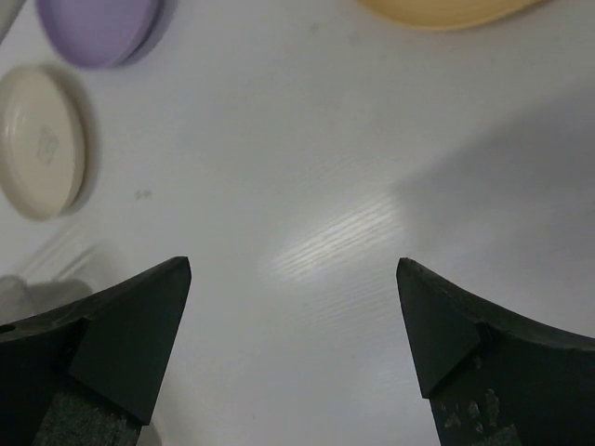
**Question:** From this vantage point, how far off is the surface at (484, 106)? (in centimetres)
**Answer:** 25.2 centimeters.

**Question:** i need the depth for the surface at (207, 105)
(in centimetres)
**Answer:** 36.0 centimeters.

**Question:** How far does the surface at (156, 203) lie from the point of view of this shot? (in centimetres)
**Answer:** 41.0 centimeters.

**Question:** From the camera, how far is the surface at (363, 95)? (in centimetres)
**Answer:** 29.0 centimeters.

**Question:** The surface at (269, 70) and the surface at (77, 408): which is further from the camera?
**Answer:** The surface at (269, 70).

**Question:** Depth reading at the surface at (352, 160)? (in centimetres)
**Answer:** 30.0 centimeters.

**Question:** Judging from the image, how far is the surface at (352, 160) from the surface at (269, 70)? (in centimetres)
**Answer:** 11.3 centimeters.

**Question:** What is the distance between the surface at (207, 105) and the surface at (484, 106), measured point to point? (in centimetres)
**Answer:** 24.9 centimeters.

